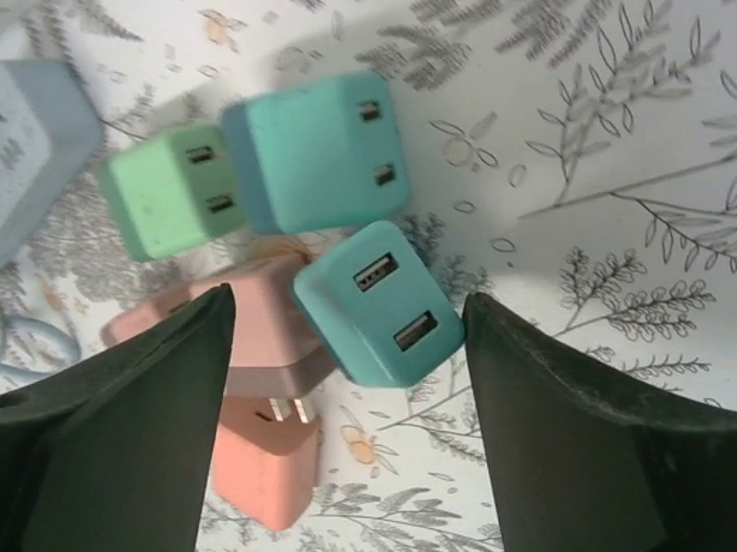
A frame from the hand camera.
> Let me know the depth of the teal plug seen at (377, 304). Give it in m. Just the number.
0.140
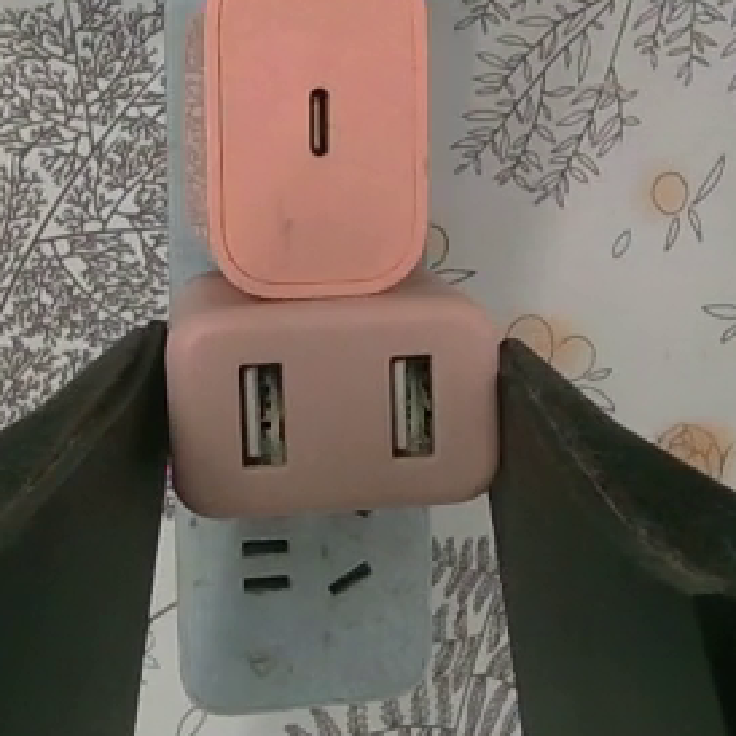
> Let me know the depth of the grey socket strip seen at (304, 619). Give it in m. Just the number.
0.180
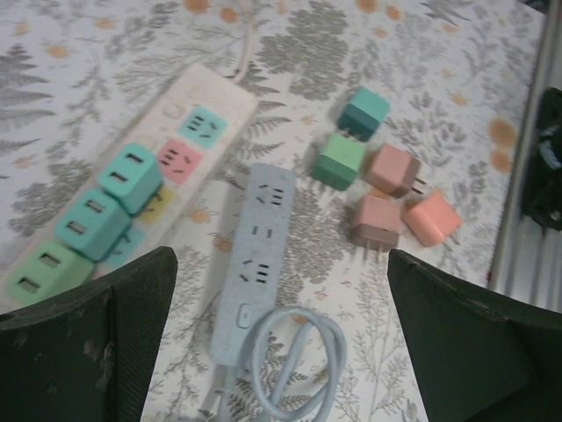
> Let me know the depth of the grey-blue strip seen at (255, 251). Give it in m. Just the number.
0.291
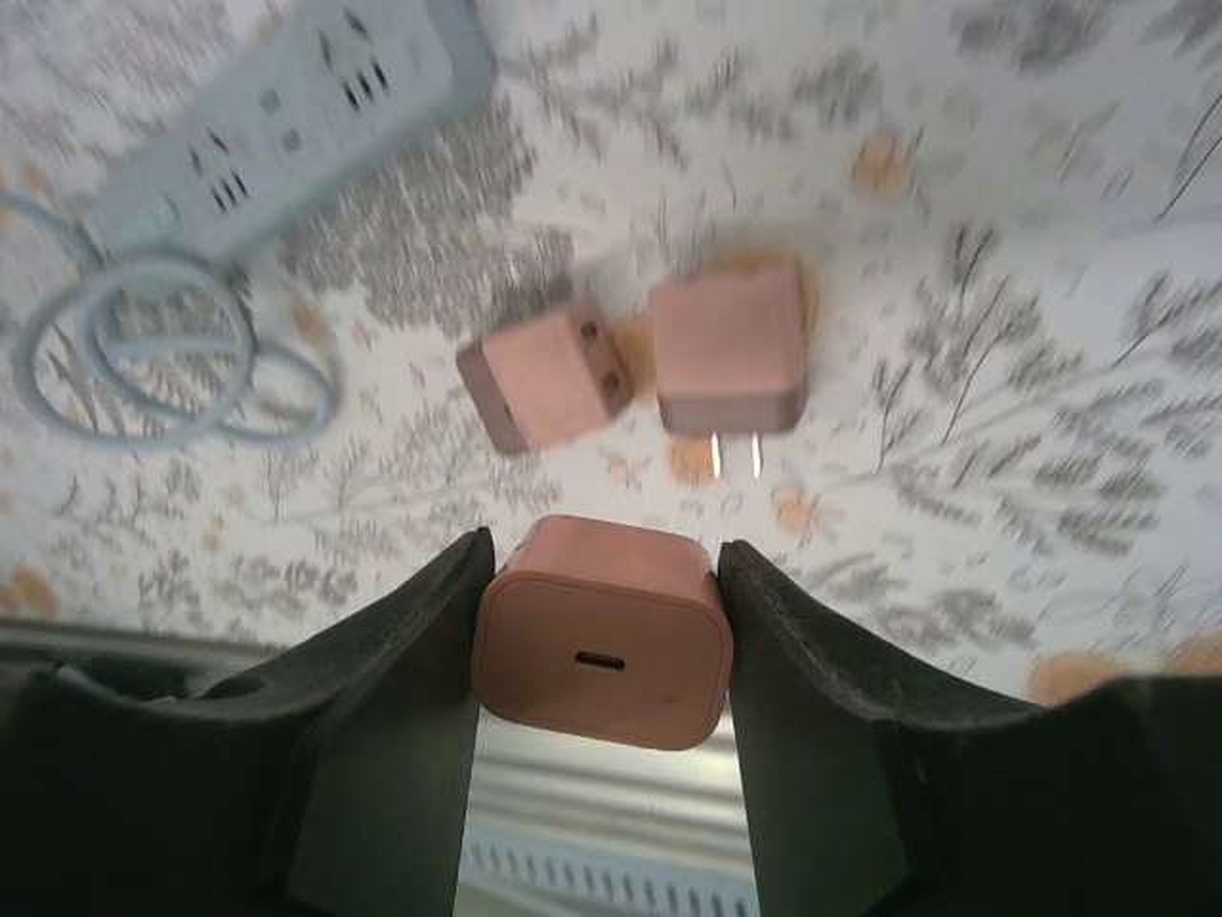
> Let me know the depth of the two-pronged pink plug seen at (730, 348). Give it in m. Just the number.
0.210
